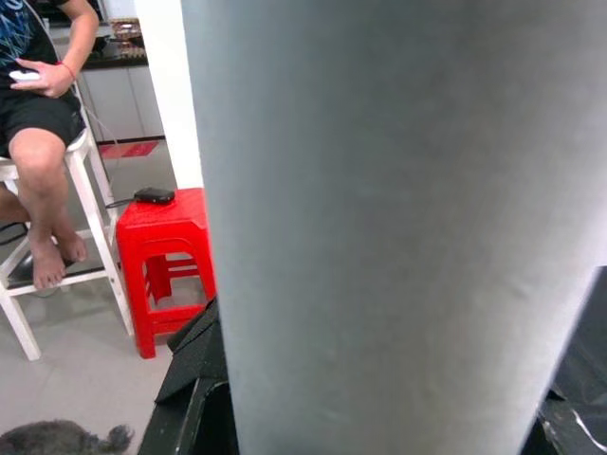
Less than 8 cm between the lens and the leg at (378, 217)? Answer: yep
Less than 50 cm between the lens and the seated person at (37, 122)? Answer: nope
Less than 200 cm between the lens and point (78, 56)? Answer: yep
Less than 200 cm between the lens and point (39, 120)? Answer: yep
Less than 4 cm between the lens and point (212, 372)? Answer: nope
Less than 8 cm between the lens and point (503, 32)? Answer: yep
